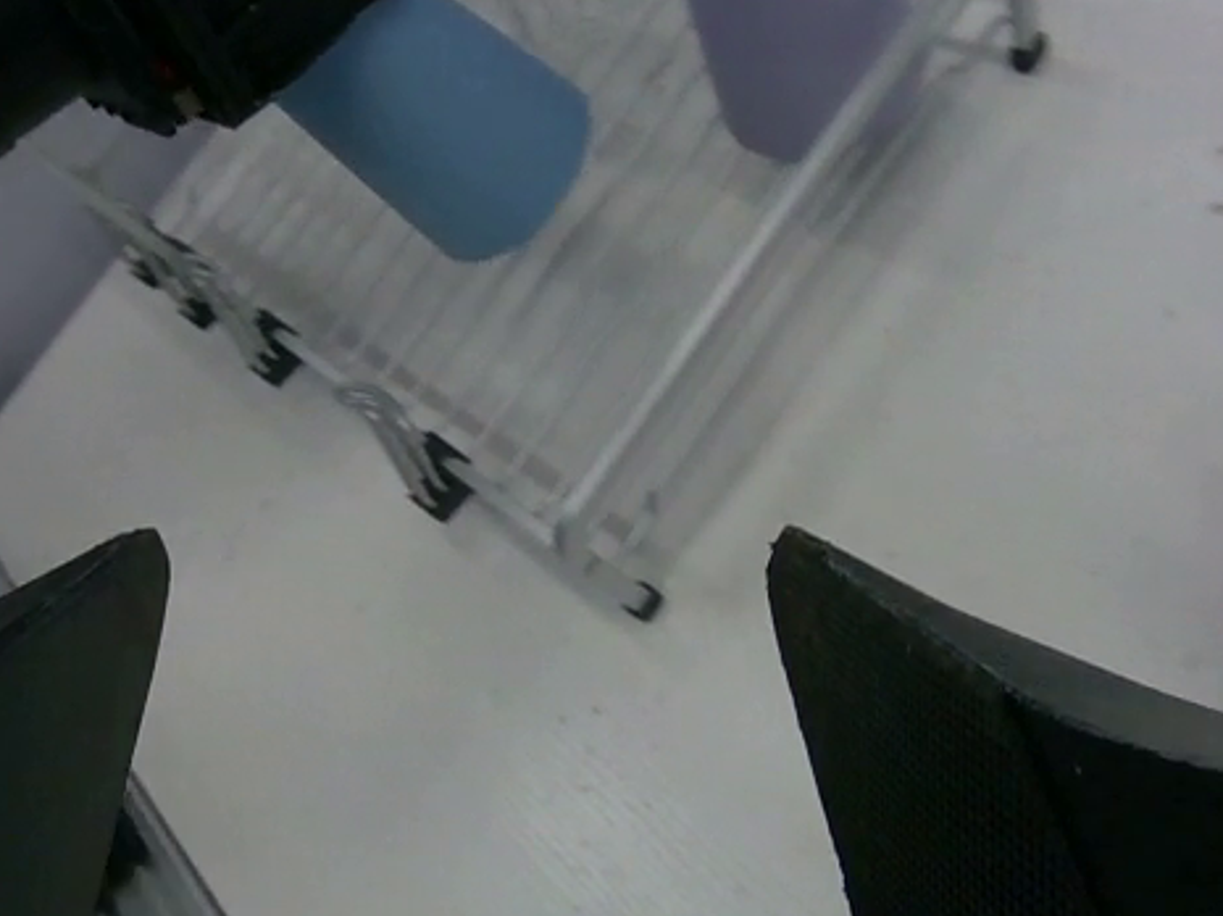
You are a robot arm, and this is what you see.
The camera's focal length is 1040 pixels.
### The light blue cup at (x=453, y=122) is how far from the dish rack at (x=545, y=385) (centimeters)? Roughly is fine.
18 cm

### Could you tell me the width of the light blue cup (centimeters)? Roughly is fine.
10 cm

### Tell which is farther away: the light blue cup or the dish rack.
the dish rack

